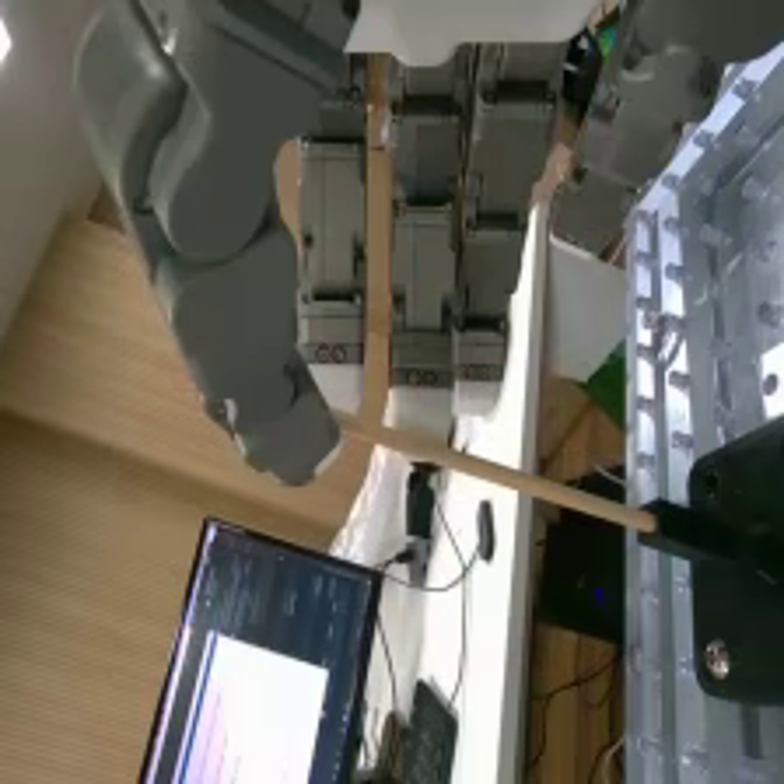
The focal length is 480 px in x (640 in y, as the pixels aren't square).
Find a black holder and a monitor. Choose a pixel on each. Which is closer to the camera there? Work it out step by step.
Black holder: pixel (708, 533), depth: about 15.8 cm
Monitor: pixel (264, 649), depth: about 80.3 cm
Comparison: 15.8 < 80.3
Closer to the camera: black holder
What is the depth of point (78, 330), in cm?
252.9
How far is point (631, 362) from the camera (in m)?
0.277
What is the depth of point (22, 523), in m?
2.325
